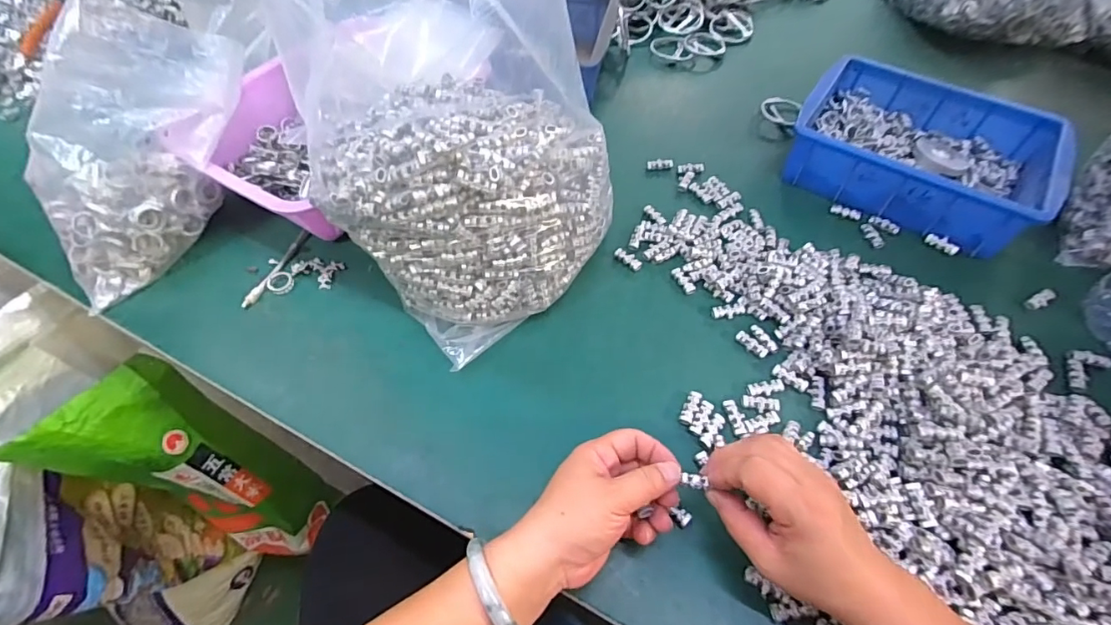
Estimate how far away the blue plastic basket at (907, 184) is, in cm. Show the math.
Edges: (796, 121), (1065, 201)
Physical size ≈ 30.7 cm
Apparent size = √((1065 - 796)² + (201 - 121)²) = 281 px
Focal length ≈ 500 px
Depth = focal length × physical size / apparent size = 500 × 30.7 / 281 = 54.6 cm
